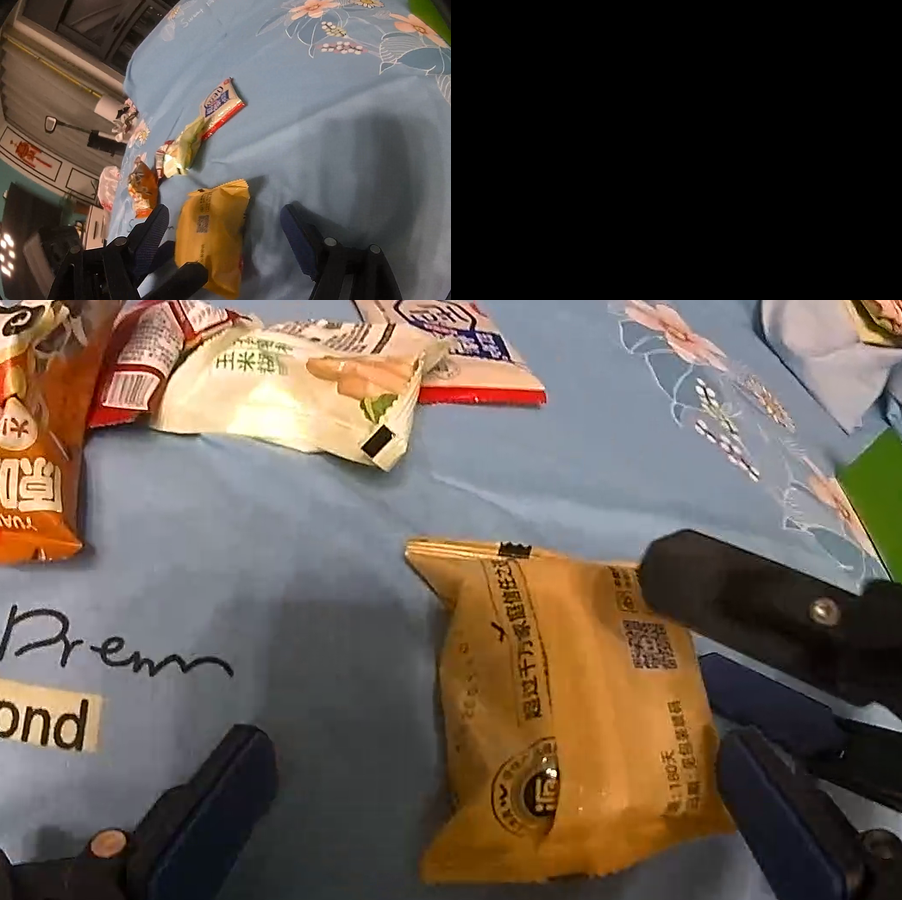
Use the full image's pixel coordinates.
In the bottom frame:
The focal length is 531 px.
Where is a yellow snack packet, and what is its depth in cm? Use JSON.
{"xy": [571, 715], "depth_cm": 10.6}
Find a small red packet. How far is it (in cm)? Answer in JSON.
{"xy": [144, 363], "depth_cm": 13.3}
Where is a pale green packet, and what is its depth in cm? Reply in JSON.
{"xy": [295, 389], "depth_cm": 14.9}
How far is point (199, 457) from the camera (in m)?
0.142
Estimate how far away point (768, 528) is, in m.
0.260
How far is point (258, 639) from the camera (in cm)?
12.0
